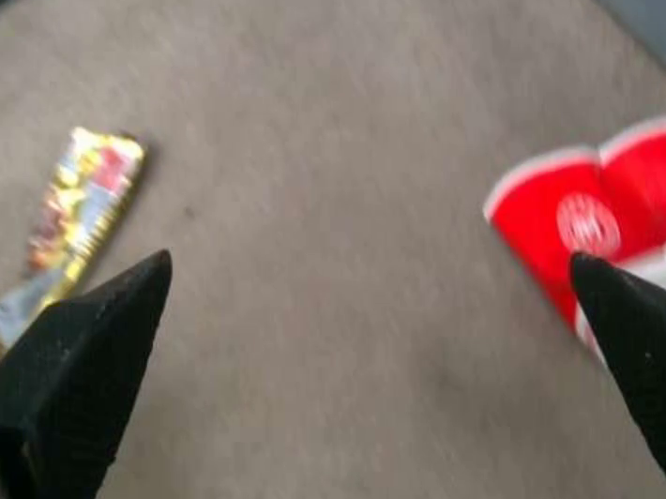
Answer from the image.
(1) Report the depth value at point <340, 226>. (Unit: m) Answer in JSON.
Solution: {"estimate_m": 0.401}
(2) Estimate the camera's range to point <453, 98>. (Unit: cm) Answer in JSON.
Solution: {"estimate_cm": 42.3}
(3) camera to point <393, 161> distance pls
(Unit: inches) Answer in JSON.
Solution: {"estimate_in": 16.3}
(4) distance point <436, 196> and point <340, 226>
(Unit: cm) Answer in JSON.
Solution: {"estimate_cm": 8.4}
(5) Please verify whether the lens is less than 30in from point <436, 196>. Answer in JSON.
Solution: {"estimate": true}
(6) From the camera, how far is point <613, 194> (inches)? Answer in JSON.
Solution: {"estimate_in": 12.7}
